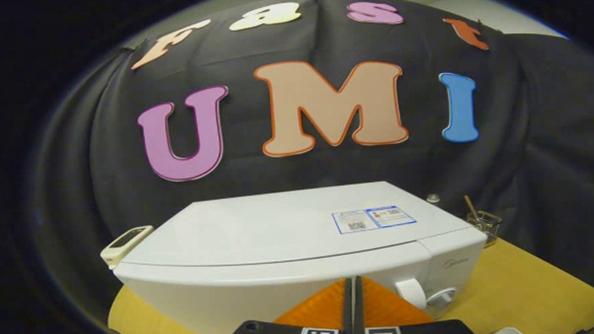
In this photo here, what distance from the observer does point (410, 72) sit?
494mm

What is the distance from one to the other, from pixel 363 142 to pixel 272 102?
0.256m

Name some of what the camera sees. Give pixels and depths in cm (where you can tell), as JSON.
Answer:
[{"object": "stick", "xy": [469, 204]}, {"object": "table", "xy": [526, 291]}, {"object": "knob", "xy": [411, 293], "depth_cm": 13.1}, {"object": "microwave", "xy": [295, 249], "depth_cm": 18.8}]

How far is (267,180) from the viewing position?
0.536 m

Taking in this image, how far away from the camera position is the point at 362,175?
544 mm

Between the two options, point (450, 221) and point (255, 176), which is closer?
point (450, 221)

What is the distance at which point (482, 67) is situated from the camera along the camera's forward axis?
0.471 meters

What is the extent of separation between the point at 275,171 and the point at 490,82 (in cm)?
80.4

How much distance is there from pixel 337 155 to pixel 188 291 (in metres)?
0.463

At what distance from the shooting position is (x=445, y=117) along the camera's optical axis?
0.519 meters

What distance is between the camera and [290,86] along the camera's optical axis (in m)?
0.499

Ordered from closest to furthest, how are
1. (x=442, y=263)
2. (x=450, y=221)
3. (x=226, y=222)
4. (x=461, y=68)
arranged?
(x=442, y=263), (x=450, y=221), (x=226, y=222), (x=461, y=68)

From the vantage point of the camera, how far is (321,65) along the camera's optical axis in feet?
1.628

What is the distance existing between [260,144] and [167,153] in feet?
0.891

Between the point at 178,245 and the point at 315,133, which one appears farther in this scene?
the point at 315,133

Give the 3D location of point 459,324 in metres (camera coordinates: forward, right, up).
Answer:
(0.046, 0.062, -0.073)

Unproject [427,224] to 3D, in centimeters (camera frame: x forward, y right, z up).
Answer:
(19.8, 14.3, -7.0)

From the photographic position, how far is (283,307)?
0.499 ft
